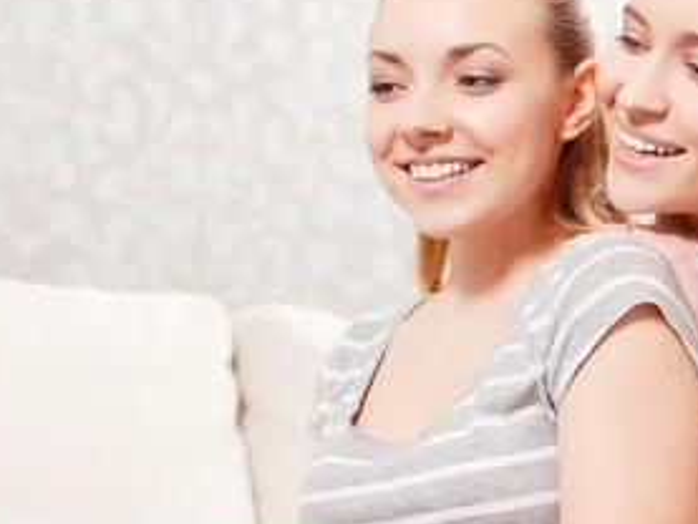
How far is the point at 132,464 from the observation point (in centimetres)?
232

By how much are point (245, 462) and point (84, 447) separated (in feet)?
1.00

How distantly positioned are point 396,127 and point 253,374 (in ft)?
4.38

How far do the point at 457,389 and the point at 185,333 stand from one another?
137 cm

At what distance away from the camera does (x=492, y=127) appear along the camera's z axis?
1.35 metres

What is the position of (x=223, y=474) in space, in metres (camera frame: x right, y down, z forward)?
(-0.17, 0.29, 2.44)

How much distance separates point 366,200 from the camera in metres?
3.35

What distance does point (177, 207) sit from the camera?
10.6ft

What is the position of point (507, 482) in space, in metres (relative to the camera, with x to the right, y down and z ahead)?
(0.10, 0.14, 1.17)

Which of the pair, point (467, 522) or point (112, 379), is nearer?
point (467, 522)

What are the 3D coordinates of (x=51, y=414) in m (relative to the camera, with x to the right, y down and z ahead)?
(-0.38, 0.19, 2.29)

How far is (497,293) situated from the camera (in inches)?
54.1

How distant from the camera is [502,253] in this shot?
1388mm

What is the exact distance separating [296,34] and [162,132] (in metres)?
0.31

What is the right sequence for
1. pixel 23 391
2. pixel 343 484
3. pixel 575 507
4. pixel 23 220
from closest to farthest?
pixel 575 507 → pixel 343 484 → pixel 23 391 → pixel 23 220

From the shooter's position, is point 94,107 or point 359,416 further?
point 94,107

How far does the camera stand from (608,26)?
139 inches

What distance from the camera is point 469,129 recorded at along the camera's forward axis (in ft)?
4.45

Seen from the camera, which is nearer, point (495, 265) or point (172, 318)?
point (495, 265)

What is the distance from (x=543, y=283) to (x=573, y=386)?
13 centimetres

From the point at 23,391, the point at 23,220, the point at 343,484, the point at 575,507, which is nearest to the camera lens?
the point at 575,507

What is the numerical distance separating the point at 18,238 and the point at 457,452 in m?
2.02

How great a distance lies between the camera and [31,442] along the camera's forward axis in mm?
2247
